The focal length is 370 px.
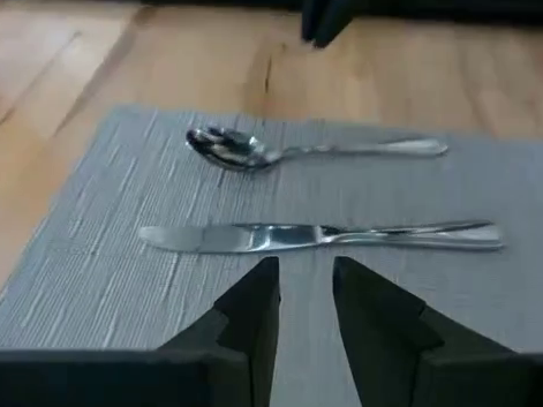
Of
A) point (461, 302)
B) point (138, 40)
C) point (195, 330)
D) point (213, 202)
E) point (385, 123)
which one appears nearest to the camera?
point (195, 330)

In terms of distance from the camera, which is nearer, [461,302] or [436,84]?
[461,302]

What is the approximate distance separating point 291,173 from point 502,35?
0.266 meters

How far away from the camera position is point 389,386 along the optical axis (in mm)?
69

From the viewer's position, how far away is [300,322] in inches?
7.22

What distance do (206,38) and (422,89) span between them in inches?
7.60

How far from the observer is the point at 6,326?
7.18 inches

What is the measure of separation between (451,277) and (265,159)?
0.427 ft

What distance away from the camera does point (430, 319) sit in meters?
0.067

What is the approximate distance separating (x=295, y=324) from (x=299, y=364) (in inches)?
0.74

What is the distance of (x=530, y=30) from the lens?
0.350m

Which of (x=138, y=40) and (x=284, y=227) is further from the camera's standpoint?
(x=138, y=40)

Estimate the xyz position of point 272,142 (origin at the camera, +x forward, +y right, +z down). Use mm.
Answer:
(259, 1, -42)

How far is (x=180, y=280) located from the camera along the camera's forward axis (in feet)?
0.645

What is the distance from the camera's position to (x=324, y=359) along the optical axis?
173 millimetres

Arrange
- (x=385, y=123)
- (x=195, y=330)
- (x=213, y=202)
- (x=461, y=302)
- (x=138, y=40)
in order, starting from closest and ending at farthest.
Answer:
(x=195, y=330) → (x=461, y=302) → (x=213, y=202) → (x=385, y=123) → (x=138, y=40)

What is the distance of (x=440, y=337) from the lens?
0.201ft

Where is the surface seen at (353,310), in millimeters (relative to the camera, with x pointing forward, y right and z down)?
(87, 19, 25)

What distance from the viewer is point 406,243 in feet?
0.689

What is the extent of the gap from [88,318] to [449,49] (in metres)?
0.349

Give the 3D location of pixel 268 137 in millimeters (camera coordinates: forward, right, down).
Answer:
(262, -2, -46)

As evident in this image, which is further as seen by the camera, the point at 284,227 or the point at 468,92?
the point at 468,92

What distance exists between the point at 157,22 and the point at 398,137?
25.5 centimetres
